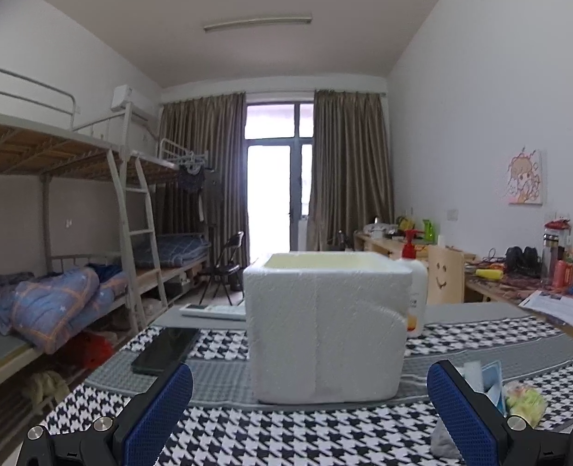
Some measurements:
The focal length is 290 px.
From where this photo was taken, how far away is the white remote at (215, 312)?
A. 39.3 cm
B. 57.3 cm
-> B.
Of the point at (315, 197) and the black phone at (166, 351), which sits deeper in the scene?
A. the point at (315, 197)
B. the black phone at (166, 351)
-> A.
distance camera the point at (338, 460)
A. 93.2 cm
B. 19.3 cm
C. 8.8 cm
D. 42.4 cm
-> B.
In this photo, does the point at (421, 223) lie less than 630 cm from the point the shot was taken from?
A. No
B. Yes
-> B.
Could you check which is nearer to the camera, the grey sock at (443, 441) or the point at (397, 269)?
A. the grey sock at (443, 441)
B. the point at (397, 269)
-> A.
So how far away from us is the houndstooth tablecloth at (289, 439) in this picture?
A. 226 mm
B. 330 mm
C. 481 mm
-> A.
